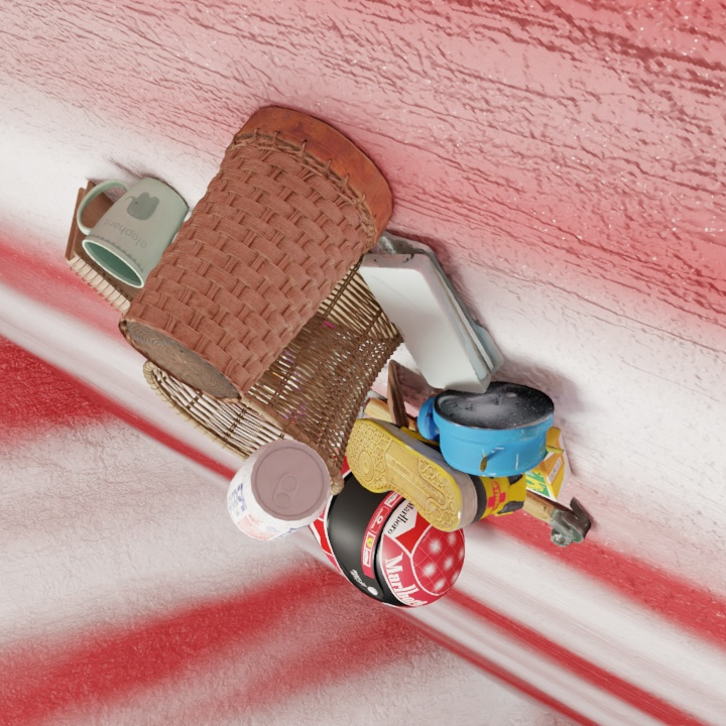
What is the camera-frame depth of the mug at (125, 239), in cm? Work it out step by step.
Edge pixels: (160, 179), (102, 269)
True size across the view ≈ 12.0 cm
Size in the image = √((160 - 102)² + (269 - 179)²) = 107 px
Focal length ≈ 930 px
Depth = focal length × true size / size in the image = 930 × 12.0 / 107 = 104.3 cm
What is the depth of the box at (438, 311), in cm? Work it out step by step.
Edge pixels: (379, 237), (484, 391)
True size across the view ≈ 17.5 cm
Size in the image = √((484 - 379)² + (391 - 237)²) = 186 px
Depth = focal length × true size / size in the image = 930 × 17.5 / 186 = 87.5 cm
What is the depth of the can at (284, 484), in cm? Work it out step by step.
Edge pixels: (227, 490), (330, 490)
True size across the view ≈ 9.2 cm
Size in the image = 330 - 227 = 103 px
Depth = focal length × true size / size in the image = 930 × 9.2 / 103 = 83.1 cm
